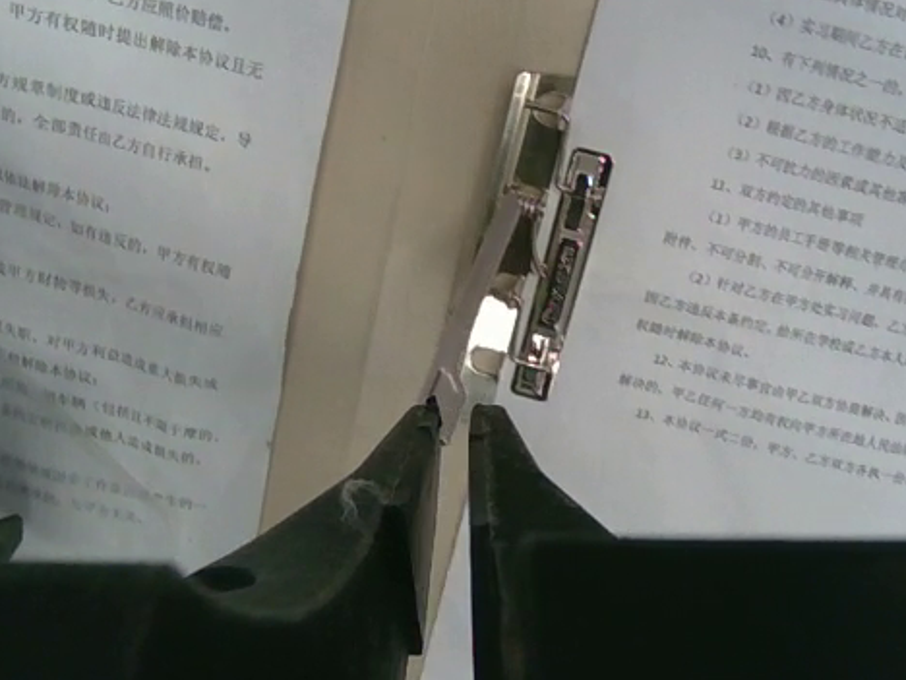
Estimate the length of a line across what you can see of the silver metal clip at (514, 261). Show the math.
Real size ≈ 2.8 cm
Edge pixels: (476, 250), (578, 280)
Apparent size = sqrt((578 - 476)^2 + (280 - 250)^2) = 106 px
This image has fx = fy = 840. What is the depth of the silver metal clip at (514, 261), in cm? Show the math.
Depth = focal length * real size / apparent size = 840 * 2.8 / 106 = 22.2 cm
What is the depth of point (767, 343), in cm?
22.4
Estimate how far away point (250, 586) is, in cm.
7.0
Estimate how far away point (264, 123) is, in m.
0.214
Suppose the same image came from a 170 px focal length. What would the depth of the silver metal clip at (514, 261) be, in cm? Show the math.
Depth = focal length * real size / apparent size = 170 * 2.8 / 106 = 4.5 cm
